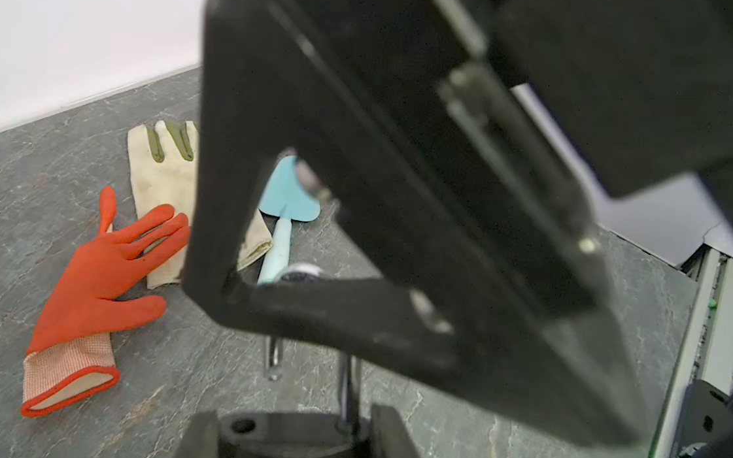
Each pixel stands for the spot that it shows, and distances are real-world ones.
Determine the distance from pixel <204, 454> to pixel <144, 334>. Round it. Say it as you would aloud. Thirty-three centimetres.
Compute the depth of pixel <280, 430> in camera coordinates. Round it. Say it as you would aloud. Nine centimetres.
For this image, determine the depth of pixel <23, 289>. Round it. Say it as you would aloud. Thirty-six centimetres.
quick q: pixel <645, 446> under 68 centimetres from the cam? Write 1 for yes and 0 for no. 1
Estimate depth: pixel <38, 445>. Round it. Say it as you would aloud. Twenty-nine centimetres.
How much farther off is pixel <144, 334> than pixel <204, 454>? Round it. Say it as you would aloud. Twenty-nine centimetres.
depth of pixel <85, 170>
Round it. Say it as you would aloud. Forty-seven centimetres.
